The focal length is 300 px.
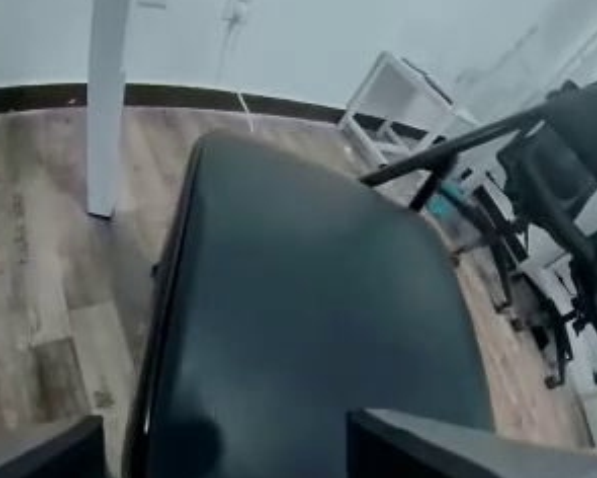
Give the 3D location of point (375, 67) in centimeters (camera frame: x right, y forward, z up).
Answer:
(35.4, 128.6, 74.4)

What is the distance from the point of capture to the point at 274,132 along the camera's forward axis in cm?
117.2

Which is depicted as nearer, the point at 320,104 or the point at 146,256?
the point at 146,256

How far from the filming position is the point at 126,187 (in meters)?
0.682

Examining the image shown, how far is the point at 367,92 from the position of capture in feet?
4.478

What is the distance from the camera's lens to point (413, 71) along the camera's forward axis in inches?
46.70

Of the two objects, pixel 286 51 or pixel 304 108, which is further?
pixel 304 108

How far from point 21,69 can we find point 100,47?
52.0 centimetres

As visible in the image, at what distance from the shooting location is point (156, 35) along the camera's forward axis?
2.379 feet

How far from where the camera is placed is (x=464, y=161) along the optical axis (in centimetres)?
203.2

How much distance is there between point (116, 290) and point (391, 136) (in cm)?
159.3

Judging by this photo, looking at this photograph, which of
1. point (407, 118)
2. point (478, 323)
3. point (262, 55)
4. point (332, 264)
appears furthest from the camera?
point (407, 118)

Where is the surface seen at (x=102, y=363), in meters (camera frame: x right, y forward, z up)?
(-0.346, 0.443, -0.223)

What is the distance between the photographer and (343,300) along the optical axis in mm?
246

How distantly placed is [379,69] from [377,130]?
0.456 m

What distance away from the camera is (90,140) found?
44.8cm

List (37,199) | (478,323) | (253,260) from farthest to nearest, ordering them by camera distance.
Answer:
(478,323), (37,199), (253,260)

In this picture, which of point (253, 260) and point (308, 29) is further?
point (308, 29)

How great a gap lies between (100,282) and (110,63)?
15.97 inches

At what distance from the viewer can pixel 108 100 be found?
15.89 inches

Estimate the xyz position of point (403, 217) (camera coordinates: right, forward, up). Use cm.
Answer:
(13.4, 39.2, 2.8)

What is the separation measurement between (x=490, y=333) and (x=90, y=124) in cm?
156.5

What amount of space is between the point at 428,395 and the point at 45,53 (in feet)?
3.368
